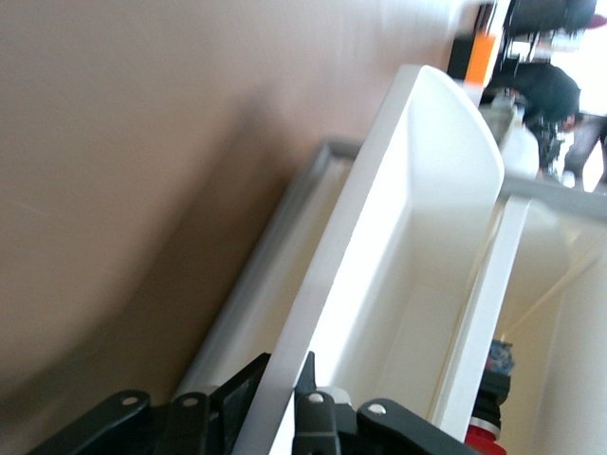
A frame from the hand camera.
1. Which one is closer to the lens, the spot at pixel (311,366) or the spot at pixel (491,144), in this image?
the spot at pixel (311,366)
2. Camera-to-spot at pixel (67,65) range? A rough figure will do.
about 0.12 meters
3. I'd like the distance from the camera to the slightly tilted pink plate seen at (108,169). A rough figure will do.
not in this picture
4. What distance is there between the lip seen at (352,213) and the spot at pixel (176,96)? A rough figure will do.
about 0.10 meters
